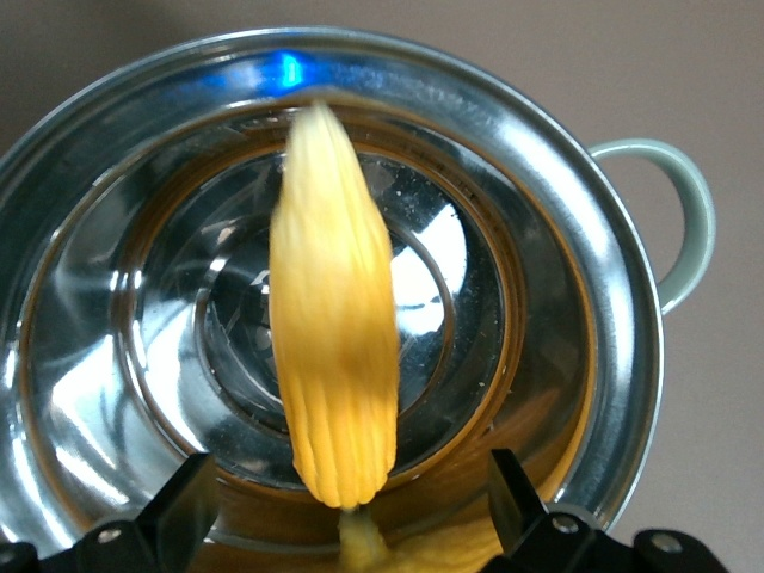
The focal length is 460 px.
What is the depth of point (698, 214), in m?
0.163
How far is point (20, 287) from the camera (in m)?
0.156
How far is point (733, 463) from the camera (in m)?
0.343
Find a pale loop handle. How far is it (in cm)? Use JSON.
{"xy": [694, 259], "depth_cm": 16.6}
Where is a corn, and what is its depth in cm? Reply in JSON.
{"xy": [332, 307], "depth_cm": 15.5}
